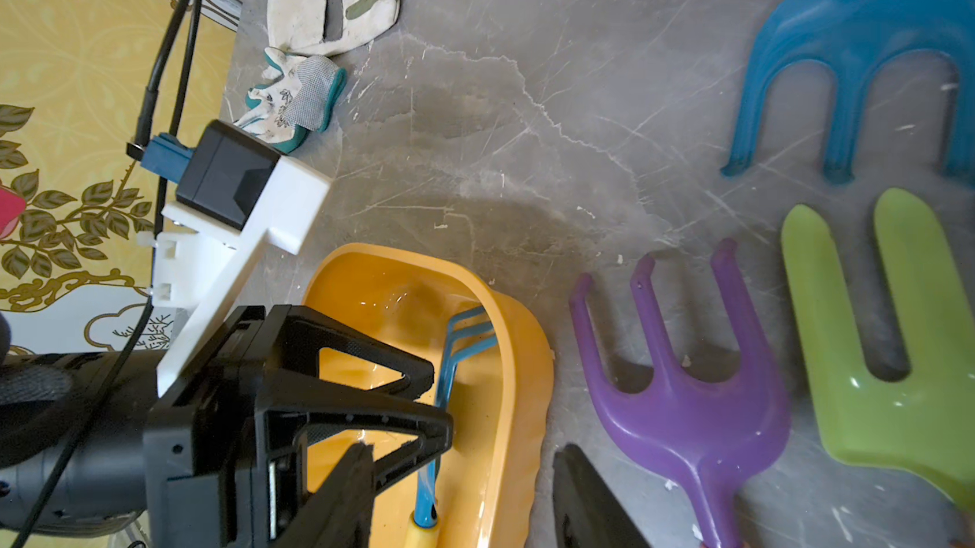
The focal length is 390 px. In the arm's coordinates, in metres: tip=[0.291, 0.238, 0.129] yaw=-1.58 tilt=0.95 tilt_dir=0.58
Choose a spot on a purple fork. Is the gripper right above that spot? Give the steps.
Purple fork: at (700, 432)
Where the gripper would land: (599, 419)
Gap right in the picture ~ 0.040 m
Gap up in the picture ~ -0.001 m
Picture right, in the arm's axes = (cos(yaw), sin(yaw)) = (cos(-1.58), sin(-1.58)) = (-0.009, -1.000)
Picture up, in the arm's axes = (-sin(yaw), cos(yaw)) = (1.000, -0.009)
Move = gap right * picture right + gap up * picture up = 0.040 * (-0.009, -1.000) + (-0.001) * (1.000, -0.009) = (-0.001, -0.040) m
Target = tip + move = (0.291, 0.238) + (-0.001, -0.040) = (0.290, 0.198) m
Length of the move = sqrt((-0.001)**2 + (-0.040)**2) = 0.040 m
Lined up (within 0.02 m)? 0.040 >= 0.02, so no
